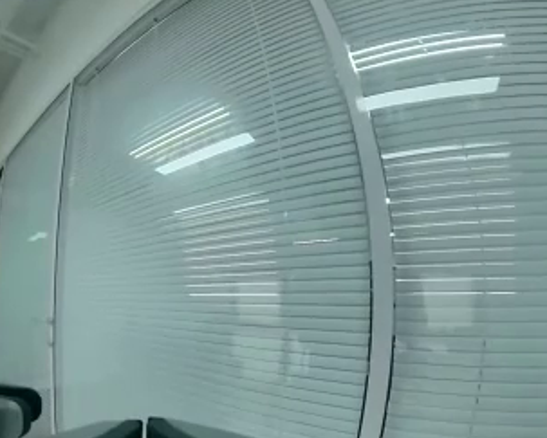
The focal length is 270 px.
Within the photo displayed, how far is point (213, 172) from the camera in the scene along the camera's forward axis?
2.189ft

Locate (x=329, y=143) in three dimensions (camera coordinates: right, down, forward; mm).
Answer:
(112, -148, 582)

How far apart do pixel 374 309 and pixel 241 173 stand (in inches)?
15.20

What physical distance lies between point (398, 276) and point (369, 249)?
0.07 metres

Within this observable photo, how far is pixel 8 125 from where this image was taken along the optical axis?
152.5 centimetres

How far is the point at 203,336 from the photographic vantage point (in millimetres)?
568

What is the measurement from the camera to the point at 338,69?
597mm

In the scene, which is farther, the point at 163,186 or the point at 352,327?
the point at 163,186

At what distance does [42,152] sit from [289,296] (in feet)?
4.64

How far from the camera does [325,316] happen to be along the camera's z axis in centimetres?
50.4

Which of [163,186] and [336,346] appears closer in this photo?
[336,346]

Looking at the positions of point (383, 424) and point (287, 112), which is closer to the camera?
point (383, 424)

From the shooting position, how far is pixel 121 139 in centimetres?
83.2

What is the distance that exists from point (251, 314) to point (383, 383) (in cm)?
27.4

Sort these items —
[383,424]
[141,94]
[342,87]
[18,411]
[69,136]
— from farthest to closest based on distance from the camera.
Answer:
[69,136], [141,94], [342,87], [383,424], [18,411]

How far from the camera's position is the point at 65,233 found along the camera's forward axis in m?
0.85

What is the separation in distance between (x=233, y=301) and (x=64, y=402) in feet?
2.75

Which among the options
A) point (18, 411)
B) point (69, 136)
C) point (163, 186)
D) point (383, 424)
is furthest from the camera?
point (69, 136)

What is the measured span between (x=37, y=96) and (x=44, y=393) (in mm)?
1806

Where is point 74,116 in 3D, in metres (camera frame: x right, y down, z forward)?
(-0.831, -0.528, 1.024)

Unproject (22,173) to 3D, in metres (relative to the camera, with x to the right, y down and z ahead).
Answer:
(-1.400, -0.370, 1.177)

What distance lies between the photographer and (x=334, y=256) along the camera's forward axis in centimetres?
52.8

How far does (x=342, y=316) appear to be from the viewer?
495 mm
